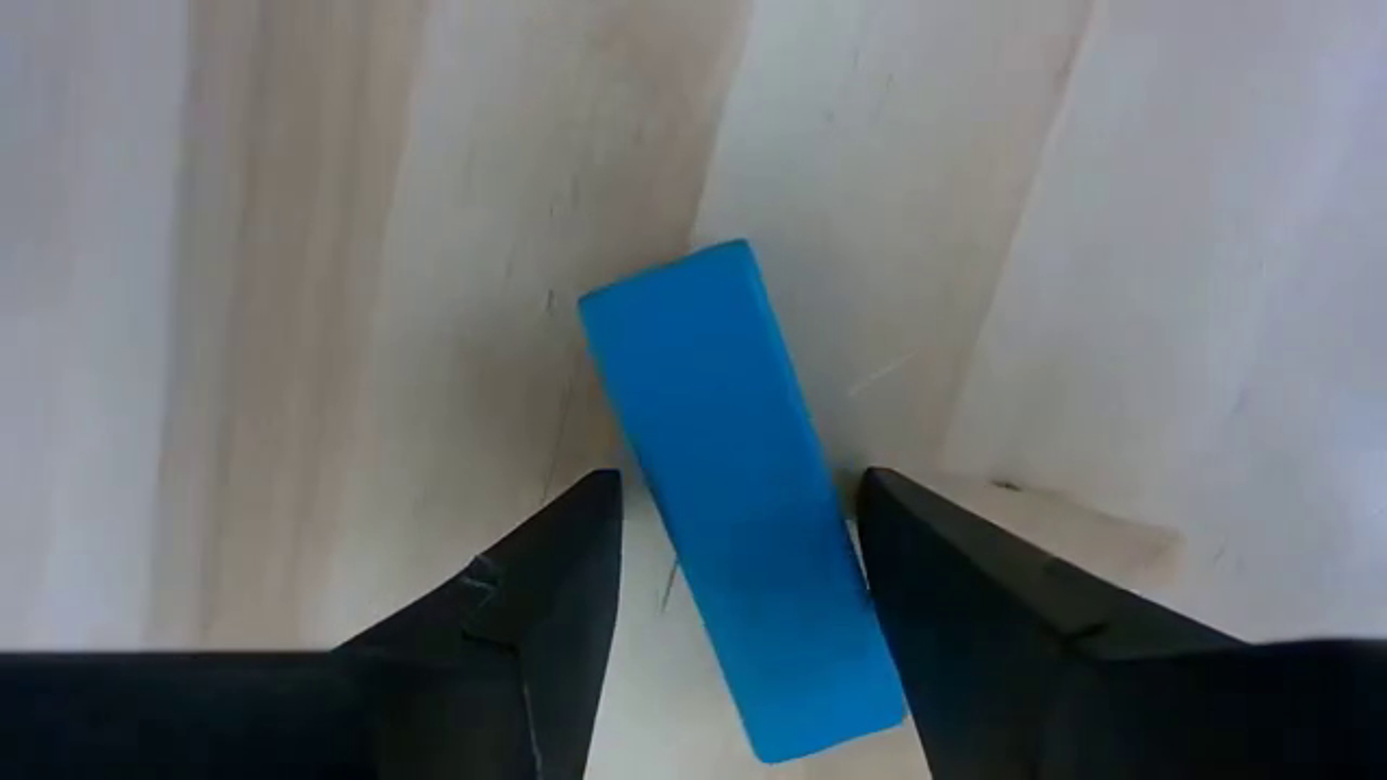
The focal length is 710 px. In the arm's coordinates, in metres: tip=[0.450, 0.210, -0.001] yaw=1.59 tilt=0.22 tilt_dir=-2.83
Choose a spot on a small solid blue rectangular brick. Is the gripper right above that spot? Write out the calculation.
Small solid blue rectangular brick: pixel (685, 345)
Going straight down, the gripper lands at: (760, 505)
Error right in the image ≈ -0.012 m
Error up in the image ≈ 0.025 m
Image right, in the arm's axes = (cos(yaw), sin(yaw)) = (cos(1.59), sin(1.59)) = (-0.019, 1.000)
Image up, in the arm's axes = (-sin(yaw), cos(yaw)) = (-1.000, -0.019)
Move = error right × image right + error up × image up = -0.012 × (-0.019, 1.000) + 0.025 × (-1.000, -0.019) = (-0.025, -0.012) m
Target = tip + move = (0.450, 0.210) + (-0.025, -0.012) = (0.425, 0.198) m
Length of the move = √((-0.025)² + (-0.012)²) = 0.028 m
Lined up (within 0.02 m)? 0.028 ≥ 0.02, so no
